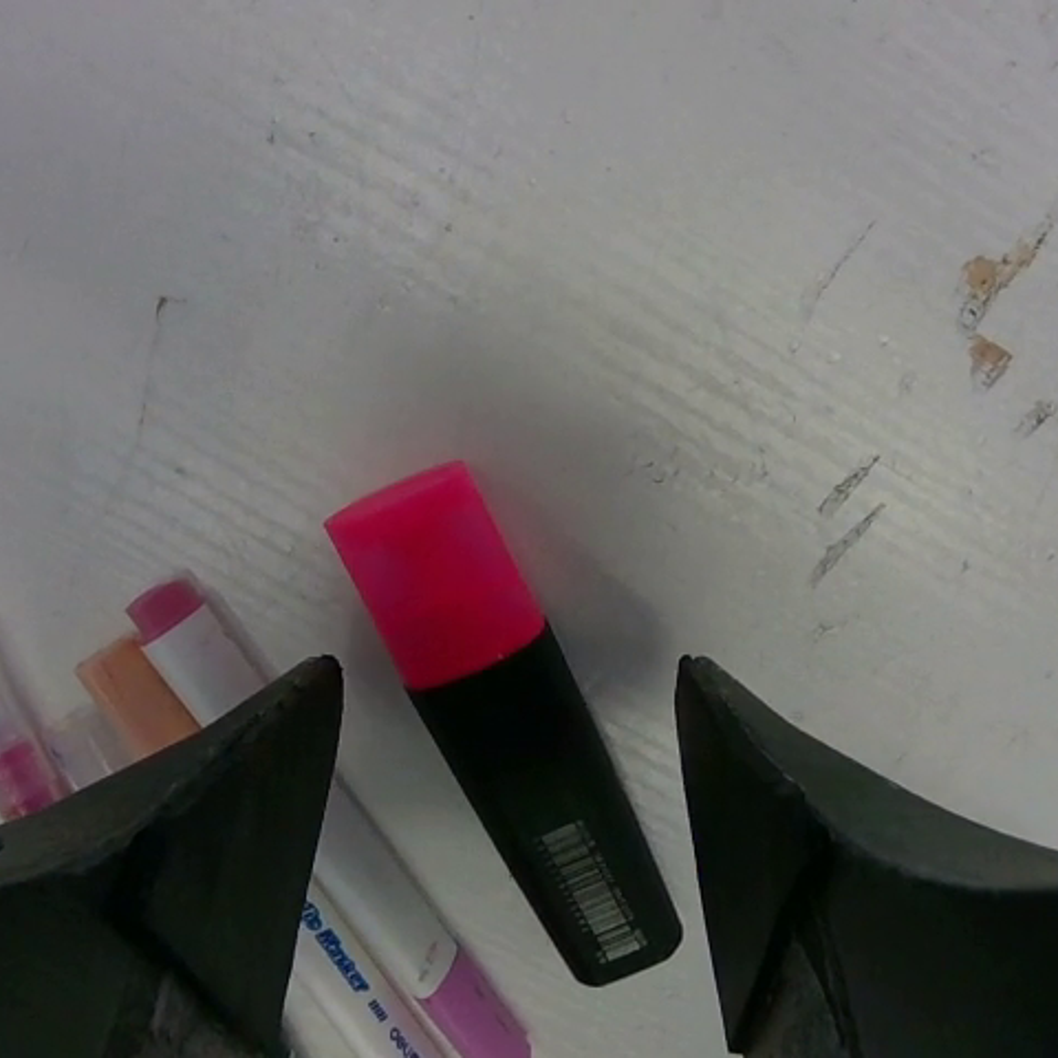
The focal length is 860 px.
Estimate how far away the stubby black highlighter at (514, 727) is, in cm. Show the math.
Actual size: about 2.6 cm
Edge pixels: (448, 761), (580, 695)
Size in pixels = sqrt((580 - 448)^2 + (761 - 695)^2) = 148 px
Depth = focal length * actual size / size in pixels = 860 * 2.6 / 148 = 15.1 cm
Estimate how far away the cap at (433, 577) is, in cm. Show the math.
Actual size: about 2.5 cm
Edge pixels: (368, 611), (504, 542)
Size in pixels = sqrt((504 - 368)^2 + (611 - 542)^2) = 153 px
Depth = focal length * actual size / size in pixels = 860 * 2.5 / 153 = 14.1 cm
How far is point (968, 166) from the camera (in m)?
0.143
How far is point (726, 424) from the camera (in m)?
0.152
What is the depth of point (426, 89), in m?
0.137
